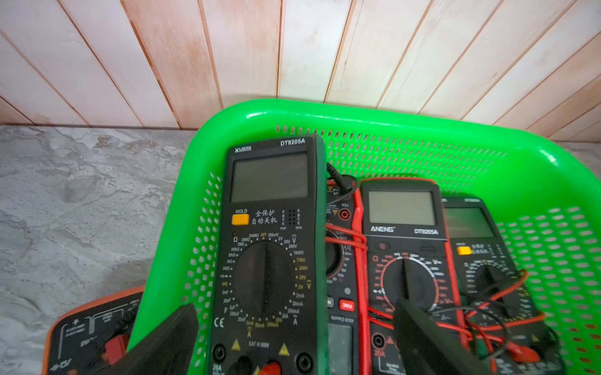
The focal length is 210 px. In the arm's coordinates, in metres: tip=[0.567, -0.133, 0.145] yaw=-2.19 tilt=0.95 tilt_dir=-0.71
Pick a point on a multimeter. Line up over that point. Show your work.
Multimeter: at (270, 240)
Where the gripper would land: (288, 310)
Error right in the image ≈ -0.013 m
Error up in the image ≈ 0.040 m
Image right, in the arm's axes = (cos(yaw), sin(yaw)) = (cos(-2.19), sin(-2.19)) = (-0.580, -0.814)
Image up, in the arm's axes = (-sin(yaw), cos(yaw)) = (0.814, -0.580)
Move = error right × image right + error up × image up = -0.013 × (-0.580, -0.814) + 0.040 × (0.814, -0.580) = (0.040, -0.013) m
Goal = tip + move = (0.567, -0.133) + (0.040, -0.013) = (0.607, -0.146) m
Distance to move = √(0.040² + (-0.013)²) = 0.042 m
Already lined up (within 0.02 m)? 0.042 ≥ 0.02, so no
